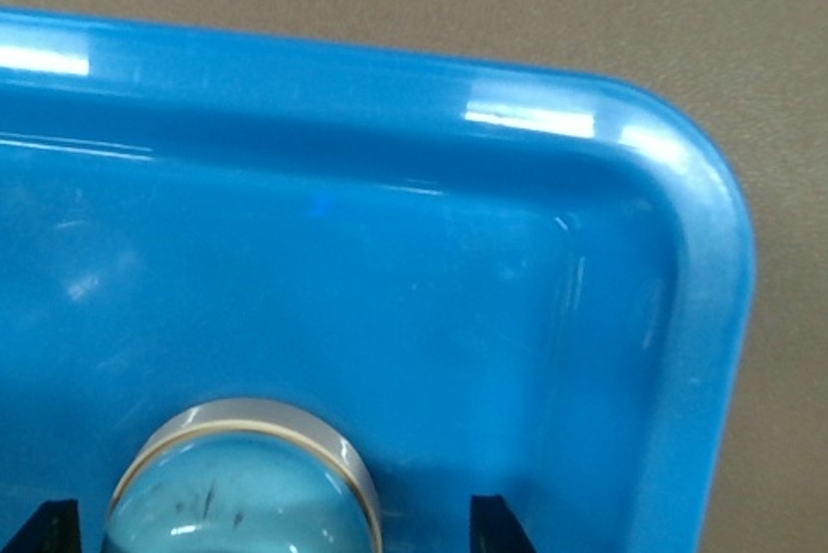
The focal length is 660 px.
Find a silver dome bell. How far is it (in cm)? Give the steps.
Position in the image: (242, 541)
Edges: (105, 536), (382, 536)
Span in pixels = 382 − 105 = 277 px
True span ≈ 5.8 cm
Distance from the camera = focal length × true span / span in pixels = 660 × 5.8 / 277 = 13.8 cm
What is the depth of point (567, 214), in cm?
14.3
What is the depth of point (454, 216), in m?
0.148
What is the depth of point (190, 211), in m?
0.151
